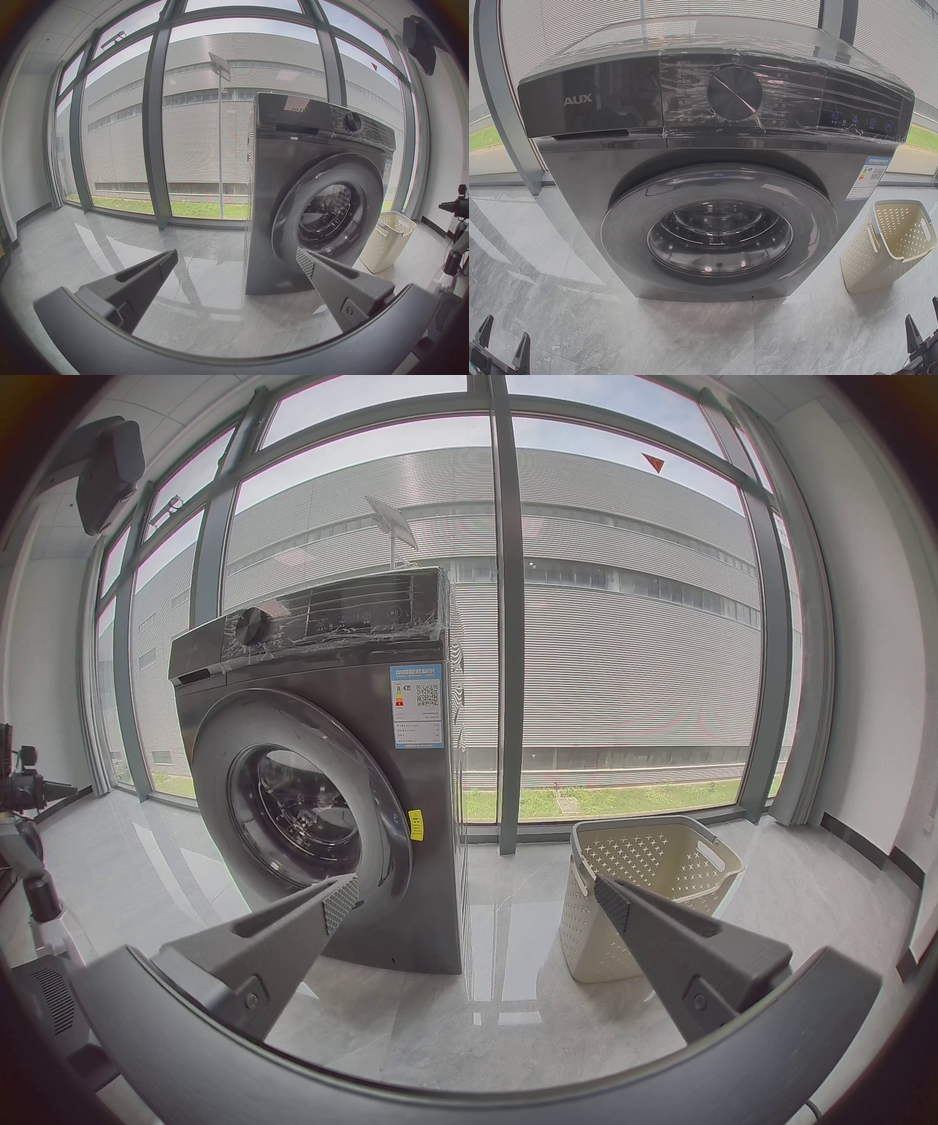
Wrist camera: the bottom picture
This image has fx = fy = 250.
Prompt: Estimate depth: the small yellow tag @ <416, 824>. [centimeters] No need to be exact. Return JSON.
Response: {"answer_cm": 37}

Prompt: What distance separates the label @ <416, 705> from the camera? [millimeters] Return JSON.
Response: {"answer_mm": 318}

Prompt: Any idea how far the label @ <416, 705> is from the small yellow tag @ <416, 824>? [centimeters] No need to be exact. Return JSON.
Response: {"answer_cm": 18}

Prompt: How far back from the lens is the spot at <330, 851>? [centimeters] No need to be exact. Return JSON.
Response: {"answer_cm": 45}

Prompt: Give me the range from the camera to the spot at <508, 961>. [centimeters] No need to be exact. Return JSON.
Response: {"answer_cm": 54}

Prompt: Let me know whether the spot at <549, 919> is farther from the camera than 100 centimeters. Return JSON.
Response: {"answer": false}

